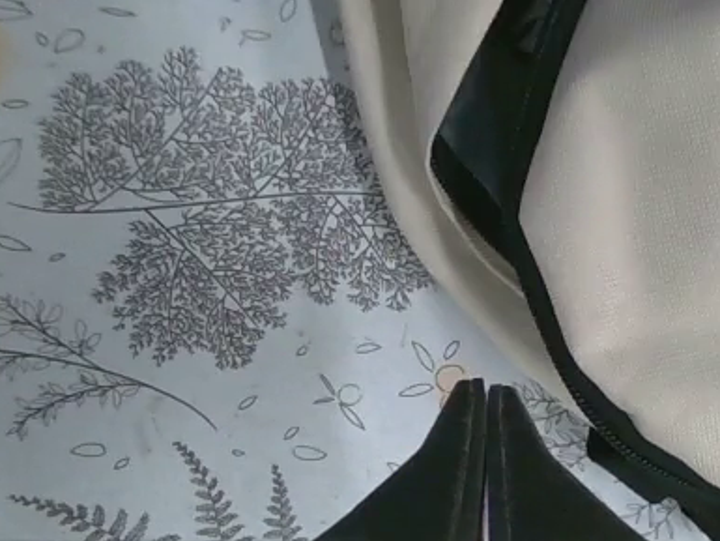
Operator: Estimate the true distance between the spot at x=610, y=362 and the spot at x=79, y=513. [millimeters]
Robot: ~153 mm
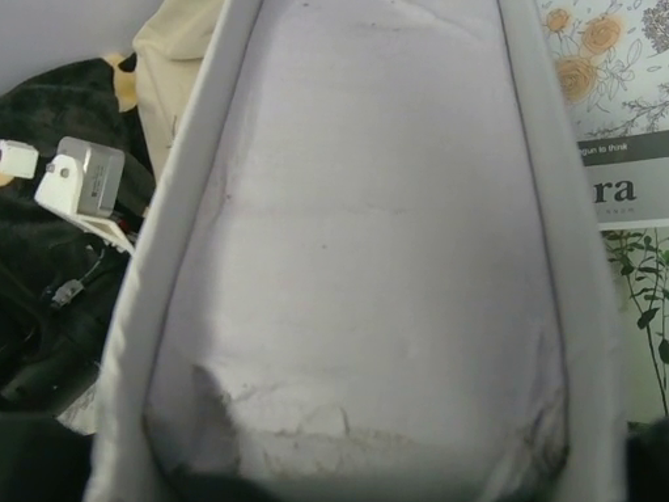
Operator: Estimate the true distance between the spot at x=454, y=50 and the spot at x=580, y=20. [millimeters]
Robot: ~410 mm
